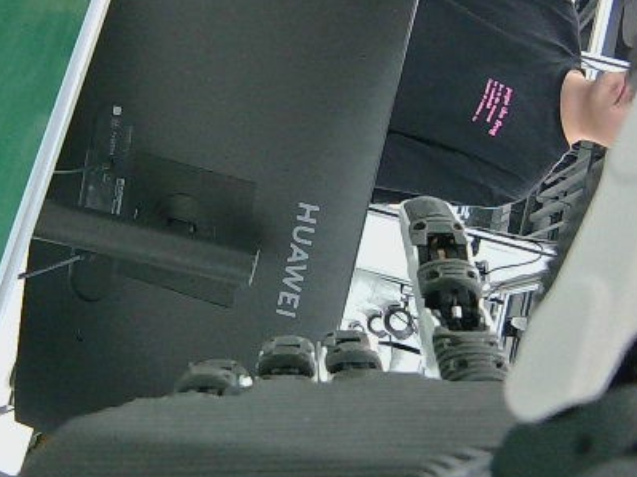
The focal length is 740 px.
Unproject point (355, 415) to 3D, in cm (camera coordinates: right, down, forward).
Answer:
(0.4, 2.2, 9.2)

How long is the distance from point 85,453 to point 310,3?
57.2 centimetres

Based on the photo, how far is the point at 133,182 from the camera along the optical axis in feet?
2.234

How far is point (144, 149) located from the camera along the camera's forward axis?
2.201 ft

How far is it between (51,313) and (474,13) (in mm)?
959

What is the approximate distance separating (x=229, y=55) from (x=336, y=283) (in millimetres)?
221

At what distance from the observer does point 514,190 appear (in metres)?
1.357

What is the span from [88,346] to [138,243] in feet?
0.628

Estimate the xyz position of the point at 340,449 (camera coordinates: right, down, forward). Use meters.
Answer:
(0.002, 0.023, 0.084)

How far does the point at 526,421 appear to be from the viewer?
7.7 centimetres

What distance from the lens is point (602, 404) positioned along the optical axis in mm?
71

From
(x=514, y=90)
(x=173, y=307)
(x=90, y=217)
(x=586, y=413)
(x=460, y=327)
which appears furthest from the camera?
(x=514, y=90)

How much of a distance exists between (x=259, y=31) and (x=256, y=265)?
0.207 m

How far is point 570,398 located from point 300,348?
0.138 metres

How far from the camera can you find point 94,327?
72.7cm

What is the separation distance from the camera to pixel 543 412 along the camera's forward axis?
0.248ft

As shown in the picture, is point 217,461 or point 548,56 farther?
point 548,56

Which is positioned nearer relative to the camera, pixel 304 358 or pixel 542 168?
pixel 304 358

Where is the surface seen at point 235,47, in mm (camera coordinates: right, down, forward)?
(-72, -166, 633)

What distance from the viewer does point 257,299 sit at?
2.211 ft

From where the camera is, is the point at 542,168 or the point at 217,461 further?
the point at 542,168

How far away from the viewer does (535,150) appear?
1.340 m

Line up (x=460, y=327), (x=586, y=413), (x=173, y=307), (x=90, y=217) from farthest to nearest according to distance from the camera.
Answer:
(x=173, y=307) > (x=90, y=217) > (x=460, y=327) > (x=586, y=413)
